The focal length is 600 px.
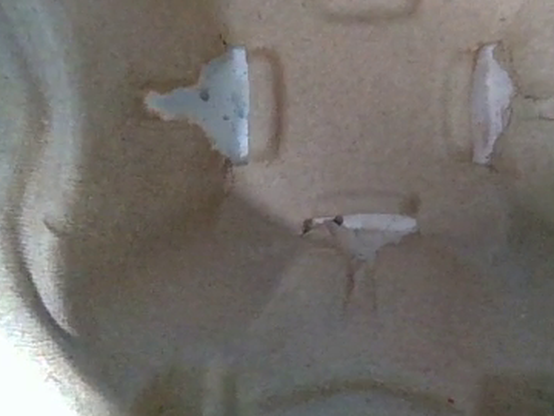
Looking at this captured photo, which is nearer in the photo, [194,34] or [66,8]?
[66,8]

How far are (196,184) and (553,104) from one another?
6.1 cm

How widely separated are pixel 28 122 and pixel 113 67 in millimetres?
16

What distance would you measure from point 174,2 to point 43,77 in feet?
0.098

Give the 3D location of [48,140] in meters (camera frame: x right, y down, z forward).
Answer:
(-0.029, -0.009, 0.083)

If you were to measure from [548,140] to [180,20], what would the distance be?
0.063 metres

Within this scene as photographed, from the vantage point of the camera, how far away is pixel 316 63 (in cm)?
11.3

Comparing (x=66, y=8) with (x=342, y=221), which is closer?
(x=66, y=8)

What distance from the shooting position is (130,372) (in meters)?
0.088

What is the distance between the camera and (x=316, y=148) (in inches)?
4.51

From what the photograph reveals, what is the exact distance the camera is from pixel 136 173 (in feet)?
0.313

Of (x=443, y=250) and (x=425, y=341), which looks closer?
(x=425, y=341)

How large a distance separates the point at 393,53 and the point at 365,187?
0.025 m

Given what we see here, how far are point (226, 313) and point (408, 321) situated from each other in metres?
0.029

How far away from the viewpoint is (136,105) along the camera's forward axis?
0.095 m

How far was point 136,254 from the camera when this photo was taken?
97 millimetres

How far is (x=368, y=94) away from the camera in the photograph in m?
0.112

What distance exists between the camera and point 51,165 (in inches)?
3.29

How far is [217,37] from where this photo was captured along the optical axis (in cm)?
11.2

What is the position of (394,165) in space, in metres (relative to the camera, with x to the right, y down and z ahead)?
(0.022, -0.008, 0.113)

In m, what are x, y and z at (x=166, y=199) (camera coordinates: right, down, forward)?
(-0.018, -0.001, 0.102)
